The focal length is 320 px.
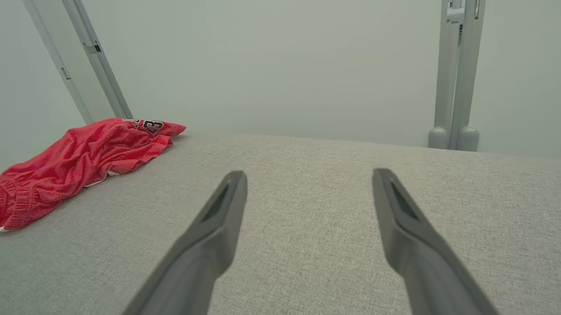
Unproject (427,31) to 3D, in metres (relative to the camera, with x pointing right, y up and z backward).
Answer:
(0.284, 0.245, -0.593)

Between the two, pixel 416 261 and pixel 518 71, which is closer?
pixel 416 261

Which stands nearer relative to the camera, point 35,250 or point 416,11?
point 35,250

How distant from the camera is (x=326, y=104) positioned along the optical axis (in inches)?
30.03

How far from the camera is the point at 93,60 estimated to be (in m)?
0.963

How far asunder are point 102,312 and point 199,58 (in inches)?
27.44

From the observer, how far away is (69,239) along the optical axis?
1.193ft

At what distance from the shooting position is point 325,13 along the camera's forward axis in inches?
25.76

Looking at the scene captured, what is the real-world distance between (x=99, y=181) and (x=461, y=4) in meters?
0.675

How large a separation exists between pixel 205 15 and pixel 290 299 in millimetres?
722

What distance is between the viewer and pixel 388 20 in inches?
24.09

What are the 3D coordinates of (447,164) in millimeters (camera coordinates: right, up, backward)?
(195, -8, -359)

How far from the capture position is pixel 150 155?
50.3cm

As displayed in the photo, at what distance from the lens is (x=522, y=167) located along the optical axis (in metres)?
0.337

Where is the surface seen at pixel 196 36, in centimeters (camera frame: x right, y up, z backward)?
(-21.3, 30.9, -81.0)

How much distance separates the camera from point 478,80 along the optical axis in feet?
1.979

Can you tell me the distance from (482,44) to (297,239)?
1.785 feet

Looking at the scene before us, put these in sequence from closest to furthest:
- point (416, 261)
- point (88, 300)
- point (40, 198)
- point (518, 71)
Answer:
point (416, 261), point (88, 300), point (40, 198), point (518, 71)

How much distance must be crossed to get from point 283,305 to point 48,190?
35.9 cm

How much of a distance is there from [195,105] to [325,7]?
1.558 feet

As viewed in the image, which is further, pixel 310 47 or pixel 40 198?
pixel 310 47

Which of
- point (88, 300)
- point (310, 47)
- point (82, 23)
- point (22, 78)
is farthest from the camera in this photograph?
point (82, 23)

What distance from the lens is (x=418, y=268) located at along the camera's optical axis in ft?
0.241
